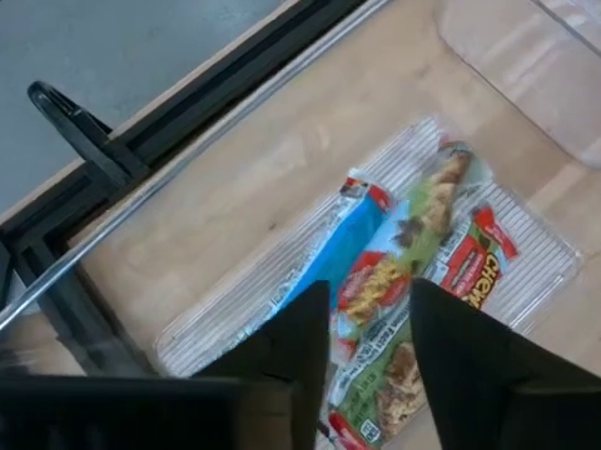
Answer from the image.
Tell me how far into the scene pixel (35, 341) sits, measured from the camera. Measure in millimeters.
222
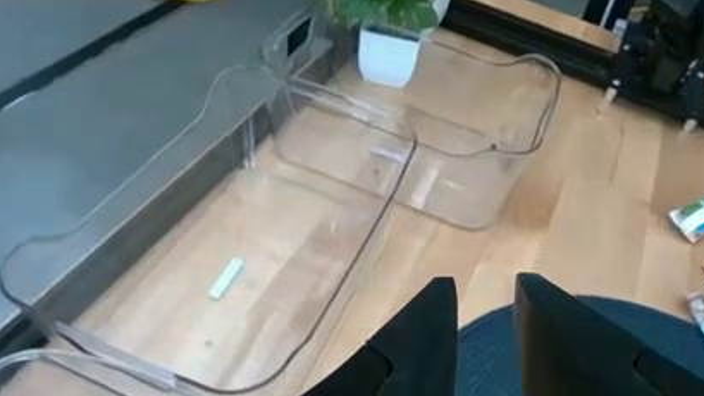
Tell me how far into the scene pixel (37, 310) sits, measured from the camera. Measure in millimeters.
396
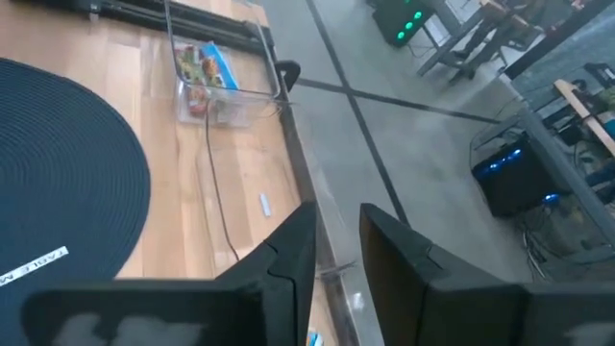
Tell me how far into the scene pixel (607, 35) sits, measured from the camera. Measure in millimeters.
3338
